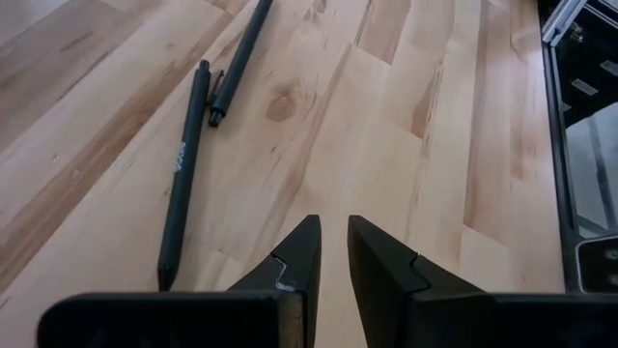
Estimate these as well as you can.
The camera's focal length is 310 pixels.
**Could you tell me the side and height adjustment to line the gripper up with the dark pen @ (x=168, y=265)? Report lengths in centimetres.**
Left 7.9 cm / down 3.6 cm.

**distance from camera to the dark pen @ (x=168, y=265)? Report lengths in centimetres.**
15.0 cm.

